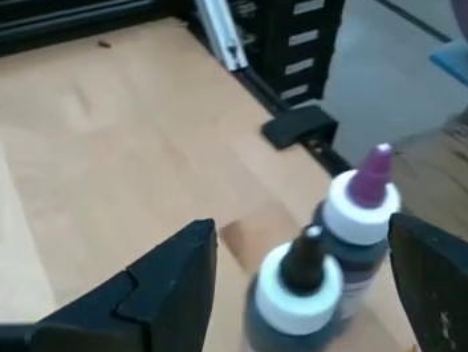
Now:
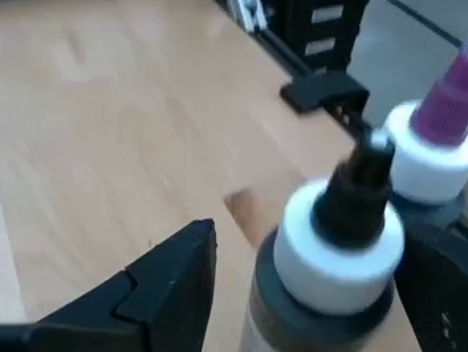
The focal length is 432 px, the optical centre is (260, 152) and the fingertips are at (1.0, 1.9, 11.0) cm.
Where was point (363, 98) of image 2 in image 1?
[333, 129]
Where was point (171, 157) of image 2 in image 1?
[172, 197]
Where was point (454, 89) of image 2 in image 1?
[372, 173]
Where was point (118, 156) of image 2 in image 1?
[128, 199]
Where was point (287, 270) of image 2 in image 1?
[263, 307]
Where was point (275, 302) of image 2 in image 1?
[257, 327]
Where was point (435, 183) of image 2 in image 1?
[366, 233]
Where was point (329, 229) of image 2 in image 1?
[289, 282]
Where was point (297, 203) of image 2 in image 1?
[269, 261]
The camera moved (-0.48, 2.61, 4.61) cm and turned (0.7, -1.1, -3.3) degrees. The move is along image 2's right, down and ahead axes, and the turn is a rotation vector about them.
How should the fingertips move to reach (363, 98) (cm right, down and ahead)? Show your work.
In image 1: (333, 129)
Lens distortion: small
With the camera's turn undone = (333, 129) rotated by (-0.7, 1.1, 3.3) degrees = (343, 139)
Disparity in y = 139 - 98 = 41 px
Pixels from centre = 139 - 152 = -13 px
Depth = (focal length × move down - pixels from centre × move ahead) / disparity = (432 × 2.61 - (-13) × 4.61) / 41 = (1127.52 - (-59.93)) / 41 = 1187.45 / 41 = 29.0 cm
Right of the camera = (x - centre x) × depth / focal length = (363 - 260) × 29.0 / 432 = 6.9 cm
Down from the camera = (y - centre y) × depth / focal length = (98 - 152) × 29.0 / 432 = -3.6 cm
From the fingertips = (right, down, depth) - fingertips = (6.9, -3.6, 29.0) - (1.0, 1.9, 11.0) = (5.9, -5.5, 18.0) cm
Between the fingers? no
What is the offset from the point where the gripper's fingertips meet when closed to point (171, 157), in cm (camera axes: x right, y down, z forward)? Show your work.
In image 1: (172, 197)
Lens distortion: small
With the camera's turn undone = (172, 197) rotated by (-0.7, 1.1, 3.3) degrees = (178, 197)
Disparity in y = 197 - 157 = 40 px
Pixels from centre = 197 - 152 = 45 px
Depth = (focal length × move down - pixels from centre × move ahead) / disparity = (432 × 2.61 - 45 × 4.61) / 40 = (1127.52 - 207.45) / 40 = 920.07 / 40 = 23.0 cm
Right of the camera = (x - centre x) × depth / focal length = (171 - 260) × 23.0 / 432 = -4.7 cm
Down from the camera = (y - centre y) × depth / focal length = (157 - 152) × 23.0 / 432 = 0.3 cm
From the fingertips = (right, down, depth) - fingertips = (-4.7, 0.3, 23.0) - (1.0, 1.9, 11.0) = (-5.7, -1.6, 12.0) cm
Between the fingers? no
